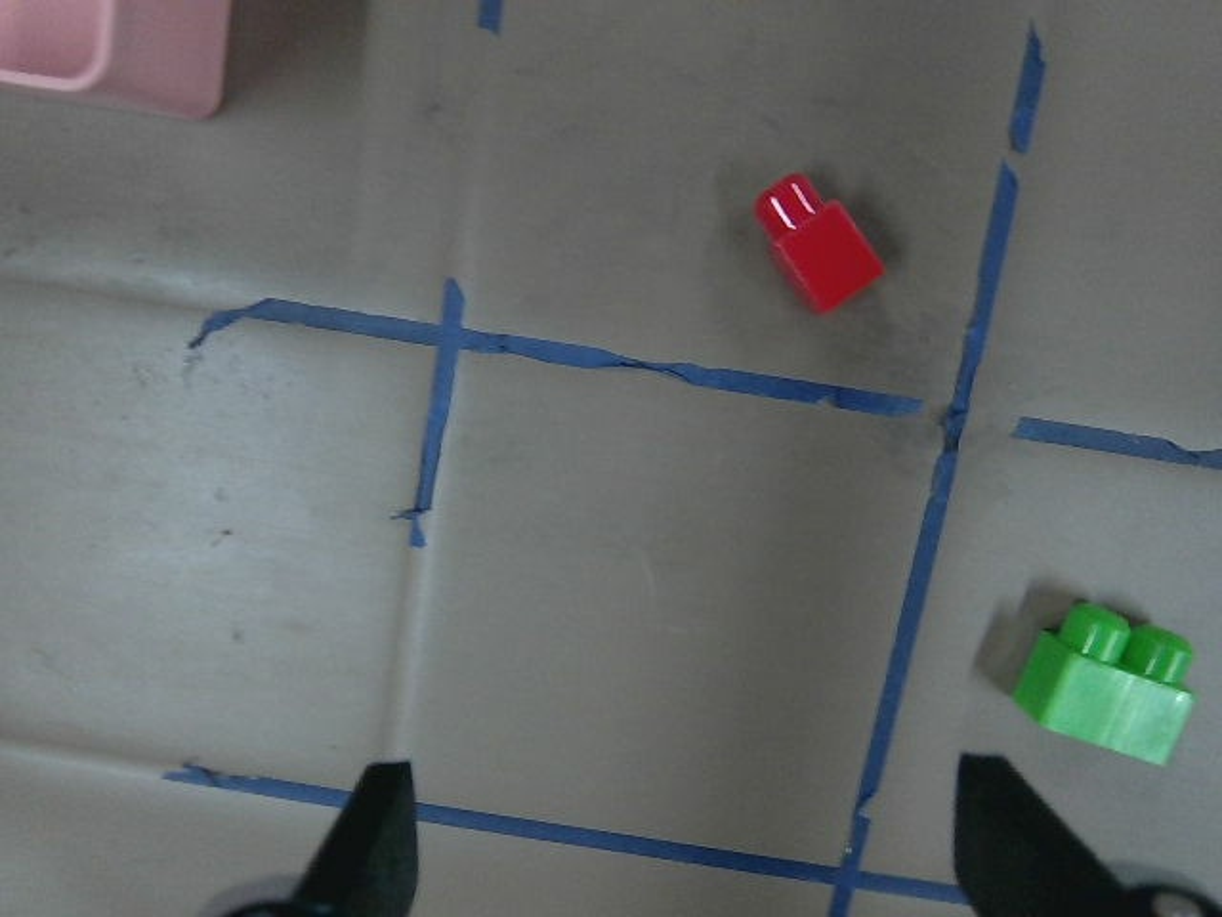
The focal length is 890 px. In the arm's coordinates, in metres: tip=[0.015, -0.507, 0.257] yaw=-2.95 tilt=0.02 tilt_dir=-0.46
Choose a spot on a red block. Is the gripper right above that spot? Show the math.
Red block: at (821, 241)
Where the gripper would land: (650, 524)
Gap right in the picture ≈ 0.073 m
Gap up in the picture ≈ 0.125 m
Picture right, in the arm's axes = (cos(yaw), sin(yaw)) = (cos(-2.95), sin(-2.95)) = (-0.982, -0.190)
Picture up, in the arm's axes = (-sin(yaw), cos(yaw)) = (0.190, -0.982)
Move = gap right * picture right + gap up * picture up = 0.073 * (-0.982, -0.190) + 0.125 * (0.190, -0.982) = (-0.048, -0.137) m
Target = tip + move = (0.015, -0.507) + (-0.048, -0.137) = (-0.033, -0.644) m
Length of the move = sqrt((-0.048)^2 + (-0.137)^2) = 0.145 m
Lined up (within 0.02 m)? 0.145 >= 0.02, so no
